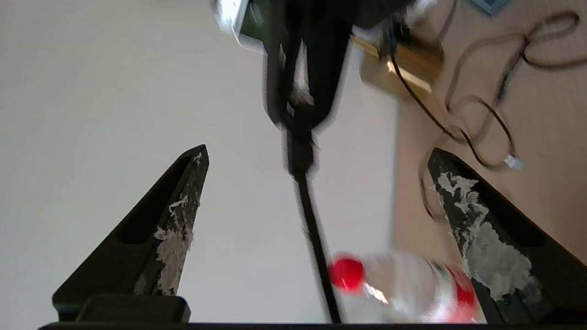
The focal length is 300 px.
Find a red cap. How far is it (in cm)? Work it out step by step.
Pixel: (345, 268)
Edges: (346, 255), (346, 291)
Apparent size = 291 - 255 = 36 px
Actual size ≈ 3.1 cm
Depth = focal length * actual size / apparent size = 300 * 3.1 / 36 = 25.8 cm
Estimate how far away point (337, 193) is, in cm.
52.6
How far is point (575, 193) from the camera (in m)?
0.304
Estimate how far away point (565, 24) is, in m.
0.368
